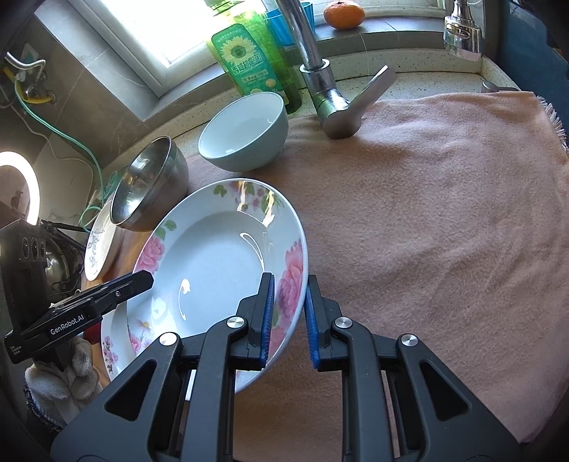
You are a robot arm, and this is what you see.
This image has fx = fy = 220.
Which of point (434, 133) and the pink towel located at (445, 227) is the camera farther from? Farther: point (434, 133)
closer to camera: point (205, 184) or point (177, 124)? Pretty sure it's point (205, 184).
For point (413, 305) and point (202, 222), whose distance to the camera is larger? Point (202, 222), I'd say.
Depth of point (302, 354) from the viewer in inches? Looks like 6.3 in.
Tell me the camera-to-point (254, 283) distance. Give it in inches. 5.8 in from the camera.
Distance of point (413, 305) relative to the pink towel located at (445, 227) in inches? Straight line: 2.8 in.
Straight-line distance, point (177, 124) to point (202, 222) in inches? approx 15.1 in
